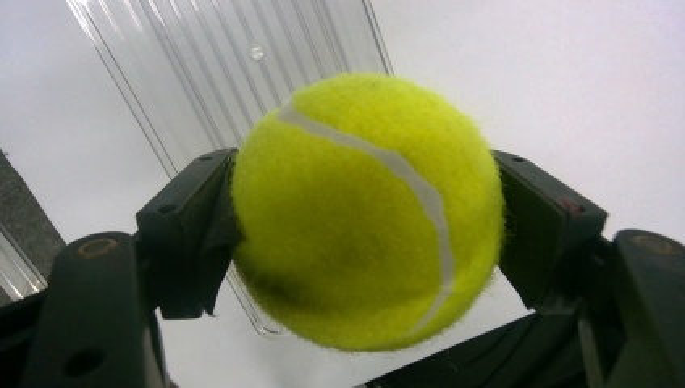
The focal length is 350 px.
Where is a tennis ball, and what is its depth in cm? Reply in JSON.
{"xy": [367, 189], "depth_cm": 7.3}
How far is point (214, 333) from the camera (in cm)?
24.1
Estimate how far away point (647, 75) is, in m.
0.239
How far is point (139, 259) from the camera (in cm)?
7.2
